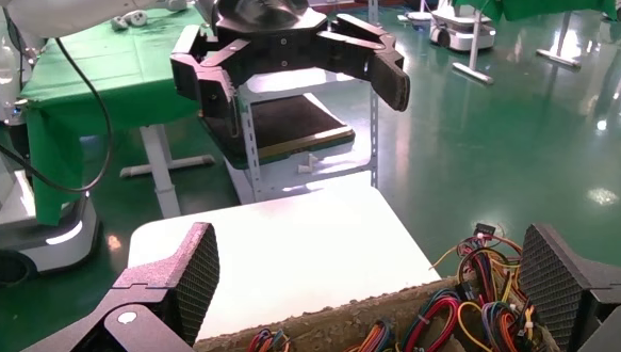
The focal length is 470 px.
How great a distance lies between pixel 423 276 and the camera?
0.872 meters

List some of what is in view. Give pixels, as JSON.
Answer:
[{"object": "wires", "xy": [438, 341]}]

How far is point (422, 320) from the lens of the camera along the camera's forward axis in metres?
0.451

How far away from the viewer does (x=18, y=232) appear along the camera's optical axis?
1783mm

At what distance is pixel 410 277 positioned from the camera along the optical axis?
2.847 ft

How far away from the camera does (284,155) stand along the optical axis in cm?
180.6

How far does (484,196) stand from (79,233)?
69.72 inches

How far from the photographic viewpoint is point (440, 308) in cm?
44.9

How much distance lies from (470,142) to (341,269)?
1.993 m

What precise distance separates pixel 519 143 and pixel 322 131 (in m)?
1.313

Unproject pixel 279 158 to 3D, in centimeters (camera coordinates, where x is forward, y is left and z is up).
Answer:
(179.6, 11.5, 6.5)

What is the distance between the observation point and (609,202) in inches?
80.47

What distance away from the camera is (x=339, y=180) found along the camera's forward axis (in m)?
1.817

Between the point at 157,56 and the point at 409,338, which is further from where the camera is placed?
the point at 157,56

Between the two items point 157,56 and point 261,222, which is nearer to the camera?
point 261,222

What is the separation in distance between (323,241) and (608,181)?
1900mm

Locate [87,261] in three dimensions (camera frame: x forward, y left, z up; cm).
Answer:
(196.1, 92.2, -35.9)

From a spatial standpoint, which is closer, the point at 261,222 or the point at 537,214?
the point at 261,222
